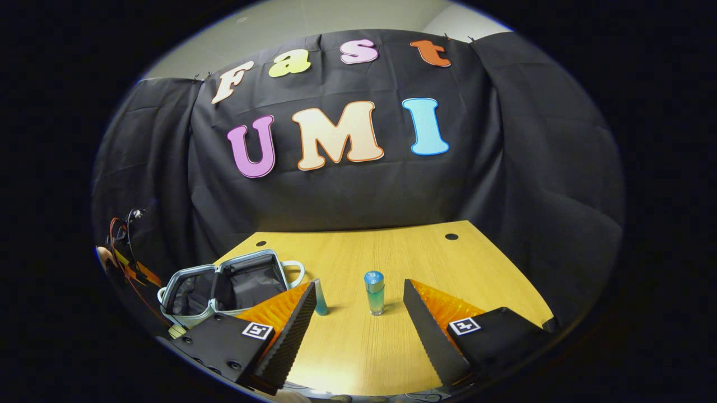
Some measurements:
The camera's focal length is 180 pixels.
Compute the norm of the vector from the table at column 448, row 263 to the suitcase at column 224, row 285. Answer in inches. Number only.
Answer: 28.1
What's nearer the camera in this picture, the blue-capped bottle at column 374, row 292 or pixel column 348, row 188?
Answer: blue-capped bottle at column 374, row 292
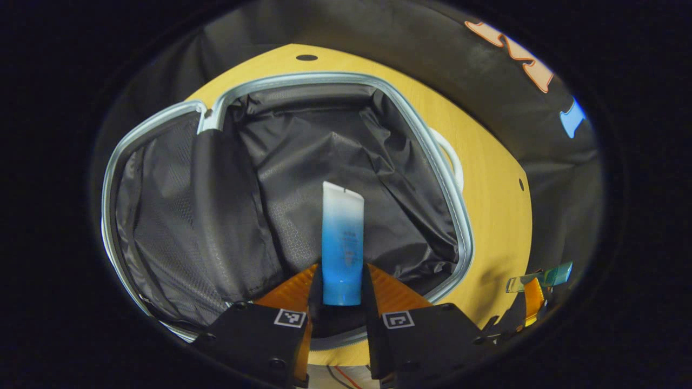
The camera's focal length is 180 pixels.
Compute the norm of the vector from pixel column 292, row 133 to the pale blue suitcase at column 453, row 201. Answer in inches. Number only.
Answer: 7.9
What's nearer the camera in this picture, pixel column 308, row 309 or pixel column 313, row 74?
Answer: pixel column 308, row 309
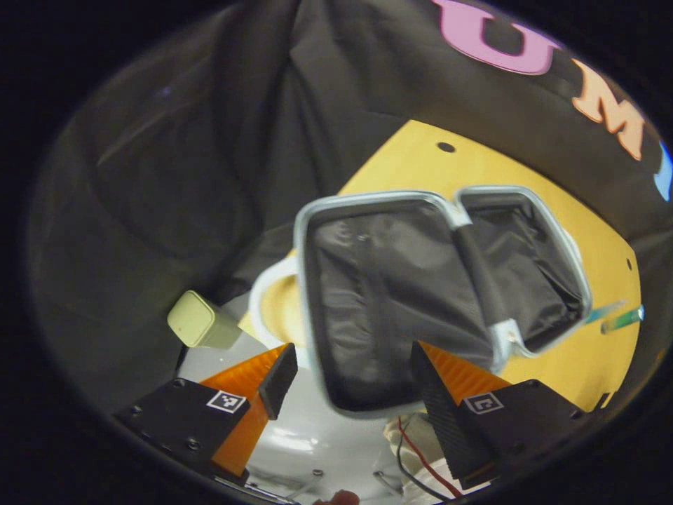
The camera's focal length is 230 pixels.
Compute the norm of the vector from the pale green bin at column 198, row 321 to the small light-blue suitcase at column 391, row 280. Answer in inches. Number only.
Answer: 29.2
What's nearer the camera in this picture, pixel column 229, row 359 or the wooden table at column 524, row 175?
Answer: wooden table at column 524, row 175
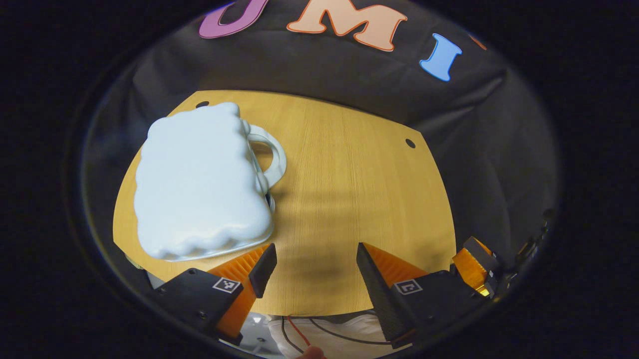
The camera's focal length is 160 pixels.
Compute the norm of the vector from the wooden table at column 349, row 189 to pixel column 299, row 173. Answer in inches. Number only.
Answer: 5.0
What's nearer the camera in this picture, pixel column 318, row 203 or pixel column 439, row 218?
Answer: pixel column 318, row 203
